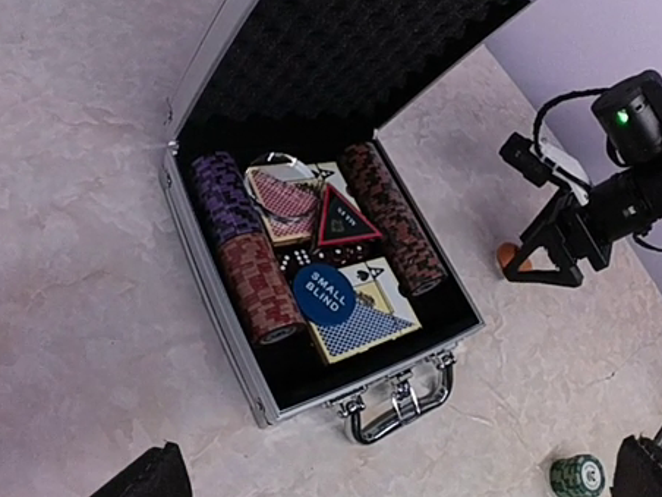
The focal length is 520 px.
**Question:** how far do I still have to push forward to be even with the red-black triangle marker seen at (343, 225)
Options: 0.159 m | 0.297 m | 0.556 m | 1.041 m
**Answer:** 0.297 m

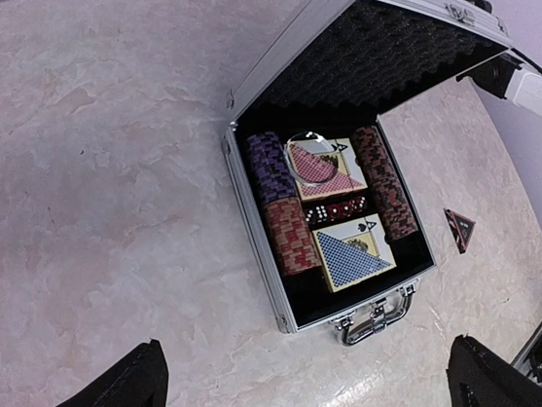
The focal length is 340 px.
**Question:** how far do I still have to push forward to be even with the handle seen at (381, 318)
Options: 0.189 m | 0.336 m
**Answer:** 0.189 m

